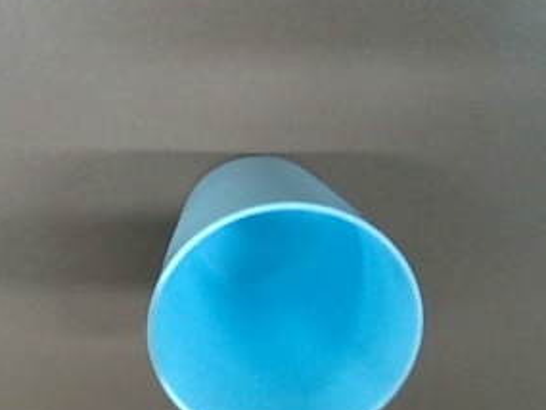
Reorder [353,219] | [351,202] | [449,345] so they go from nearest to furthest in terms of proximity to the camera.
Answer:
[353,219] → [351,202] → [449,345]

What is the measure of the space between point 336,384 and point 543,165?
0.394ft

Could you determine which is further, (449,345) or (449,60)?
(449,345)

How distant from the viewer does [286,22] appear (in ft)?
0.864

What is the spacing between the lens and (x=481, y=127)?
0.937 feet

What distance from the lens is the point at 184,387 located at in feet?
0.740

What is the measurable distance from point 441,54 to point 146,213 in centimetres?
12.3

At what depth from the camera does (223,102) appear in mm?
270

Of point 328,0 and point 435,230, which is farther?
point 435,230

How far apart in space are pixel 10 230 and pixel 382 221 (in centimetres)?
14.3

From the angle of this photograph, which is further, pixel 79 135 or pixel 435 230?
pixel 435 230

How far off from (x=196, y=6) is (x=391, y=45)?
71 millimetres

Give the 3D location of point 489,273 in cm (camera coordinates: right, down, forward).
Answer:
(8.5, 2.7, 30.7)

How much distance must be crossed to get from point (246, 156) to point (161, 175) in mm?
32

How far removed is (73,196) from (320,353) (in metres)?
0.107

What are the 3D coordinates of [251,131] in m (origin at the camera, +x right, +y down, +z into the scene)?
(-0.008, -0.027, 0.275)

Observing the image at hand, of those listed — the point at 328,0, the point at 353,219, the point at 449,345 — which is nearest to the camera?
the point at 353,219

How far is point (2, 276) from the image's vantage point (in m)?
0.282

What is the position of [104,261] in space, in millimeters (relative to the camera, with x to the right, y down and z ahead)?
(-66, 22, 285)

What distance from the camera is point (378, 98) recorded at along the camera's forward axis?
277 mm

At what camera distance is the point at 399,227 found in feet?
0.970

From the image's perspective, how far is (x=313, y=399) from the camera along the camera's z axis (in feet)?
0.795

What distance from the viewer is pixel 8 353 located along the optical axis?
0.964ft
